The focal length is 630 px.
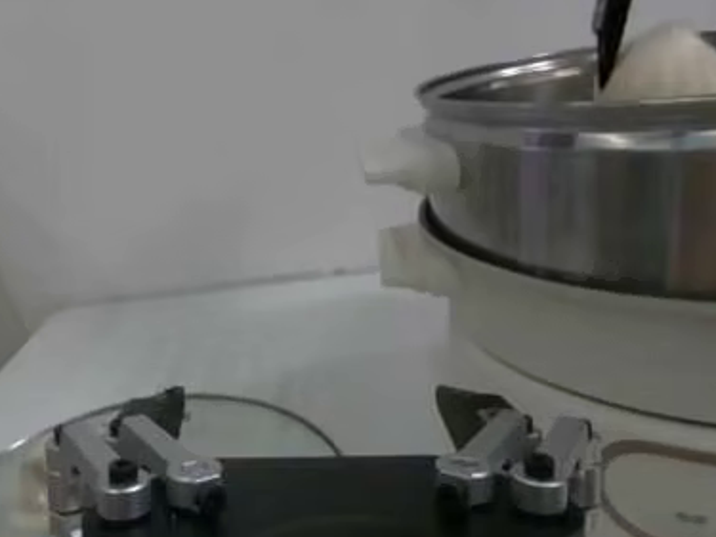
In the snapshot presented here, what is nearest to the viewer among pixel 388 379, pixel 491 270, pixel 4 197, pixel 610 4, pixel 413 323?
pixel 491 270

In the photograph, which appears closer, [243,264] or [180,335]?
[180,335]

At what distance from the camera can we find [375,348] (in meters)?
0.539

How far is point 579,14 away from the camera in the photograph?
2.061ft

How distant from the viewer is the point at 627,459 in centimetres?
27.5

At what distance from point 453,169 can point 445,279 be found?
58 mm

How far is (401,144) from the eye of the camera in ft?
1.050

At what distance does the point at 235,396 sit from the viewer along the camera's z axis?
1.561 ft

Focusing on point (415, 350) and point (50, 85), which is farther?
point (50, 85)

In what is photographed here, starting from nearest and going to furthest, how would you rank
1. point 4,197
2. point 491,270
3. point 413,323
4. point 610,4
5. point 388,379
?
point 491,270 < point 610,4 < point 388,379 < point 413,323 < point 4,197

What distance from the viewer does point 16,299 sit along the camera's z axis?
2.252 feet

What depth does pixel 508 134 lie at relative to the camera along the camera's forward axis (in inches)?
10.32

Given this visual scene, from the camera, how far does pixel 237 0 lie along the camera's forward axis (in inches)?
23.44

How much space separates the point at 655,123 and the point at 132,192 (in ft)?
1.809

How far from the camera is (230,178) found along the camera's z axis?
65.8 cm

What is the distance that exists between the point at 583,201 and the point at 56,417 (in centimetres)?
42.4

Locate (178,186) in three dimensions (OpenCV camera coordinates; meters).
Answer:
(-0.194, -0.088, 0.657)

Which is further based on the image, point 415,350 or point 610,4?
point 415,350

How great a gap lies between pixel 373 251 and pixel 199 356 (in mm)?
238

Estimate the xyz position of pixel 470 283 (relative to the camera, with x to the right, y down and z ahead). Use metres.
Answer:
(0.052, 0.007, 0.305)

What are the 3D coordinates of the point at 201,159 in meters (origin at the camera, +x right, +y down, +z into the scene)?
(-0.167, -0.115, 0.648)

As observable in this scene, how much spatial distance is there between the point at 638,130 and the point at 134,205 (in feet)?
1.804

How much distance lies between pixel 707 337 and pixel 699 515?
77mm
